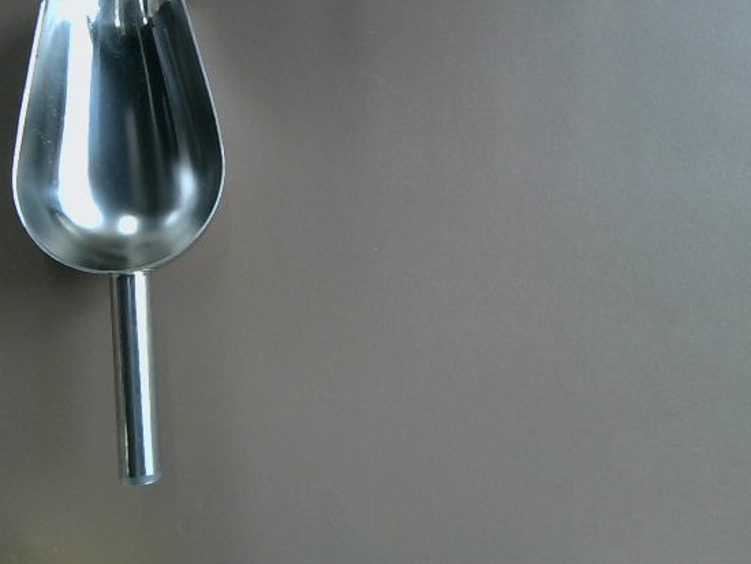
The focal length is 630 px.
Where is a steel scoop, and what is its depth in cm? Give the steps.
Pixel: (118, 157)
Edge pixels: (22, 220), (191, 243)
Apparent span = sqrt((191 - 22)**2 + (243 - 220)**2) = 171 px
Actual span ~ 7.7 cm
Distance from the camera = focal length * actual span / apparent span = 630 * 7.7 / 171 = 28.4 cm
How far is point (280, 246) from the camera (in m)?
0.332
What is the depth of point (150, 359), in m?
0.320
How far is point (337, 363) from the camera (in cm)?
33.5
